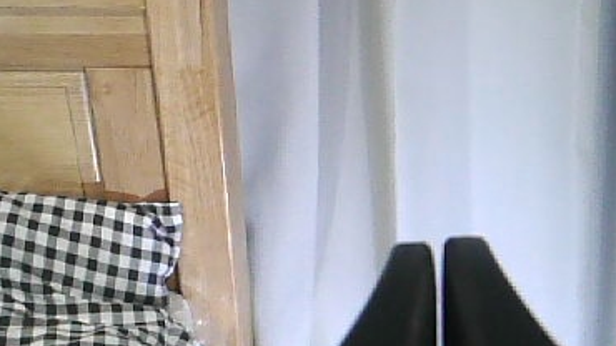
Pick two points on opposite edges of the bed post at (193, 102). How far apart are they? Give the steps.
Actual size: about 7.2 cm
Endpoints: (159, 106), (233, 98)
Size in the image = sqrt((233 - 159)^2 + (106 - 98)^2) = 74 px
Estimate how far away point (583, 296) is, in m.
1.085
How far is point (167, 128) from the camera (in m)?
0.808
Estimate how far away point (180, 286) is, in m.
0.871
